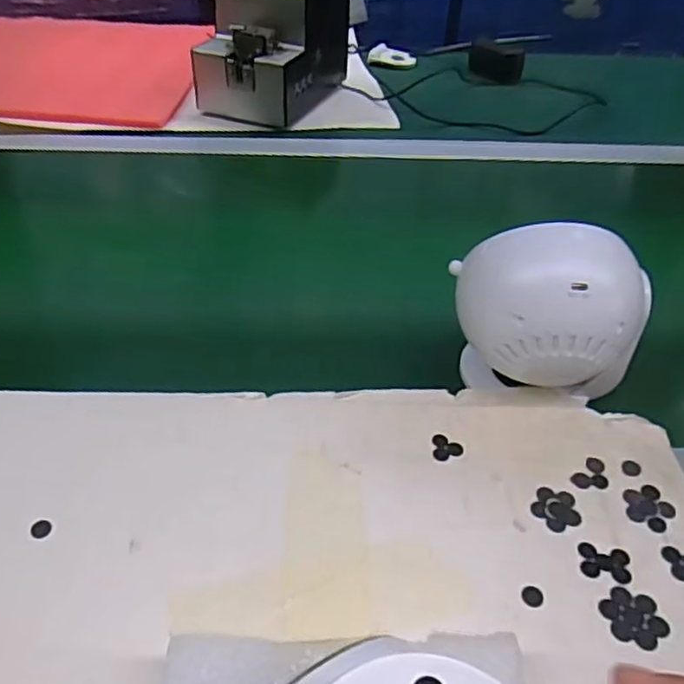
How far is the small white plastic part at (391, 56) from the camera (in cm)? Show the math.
Edges: (368, 52), (416, 62)
Physical size: about 7.4 cm
Size in the image = sqrt((416 - 368)^2 + (62 - 52)^2) = 49 px
Focal length: about 650 px
Distance from the camera = focal length * physical size / size in the image = 650 * 7.4 / 49 = 98.2 cm
